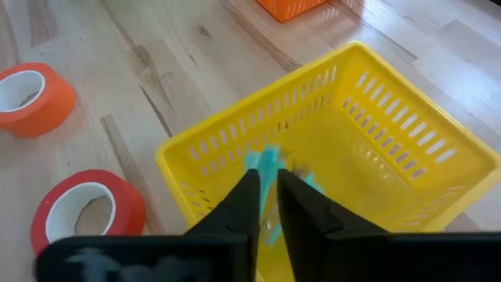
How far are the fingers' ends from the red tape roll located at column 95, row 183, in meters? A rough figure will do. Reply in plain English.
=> Straight-line range from the fingertips to the red tape roll located at column 95, row 183: 0.13 meters.
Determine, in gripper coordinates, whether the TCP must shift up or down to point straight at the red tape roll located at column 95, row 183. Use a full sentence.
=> For pointing at the red tape roll located at column 95, row 183, the required vertical shift in the tool frame is down.
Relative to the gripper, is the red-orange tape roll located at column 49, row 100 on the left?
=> yes
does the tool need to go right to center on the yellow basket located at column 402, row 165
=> yes
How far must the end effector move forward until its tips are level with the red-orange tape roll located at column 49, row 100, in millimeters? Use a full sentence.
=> The approach-axis offset between the TCP and the red-orange tape roll located at column 49, row 100 is 107 millimeters.
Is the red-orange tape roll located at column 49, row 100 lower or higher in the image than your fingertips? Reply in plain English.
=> In the image, the red-orange tape roll located at column 49, row 100 appears higher than the fingertips.
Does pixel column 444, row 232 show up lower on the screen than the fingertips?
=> Yes.
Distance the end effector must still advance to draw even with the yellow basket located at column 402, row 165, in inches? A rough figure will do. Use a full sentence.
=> Looking down the gripper's axis, the fingertips are behind the yellow basket located at column 402, row 165 by 3 inches.
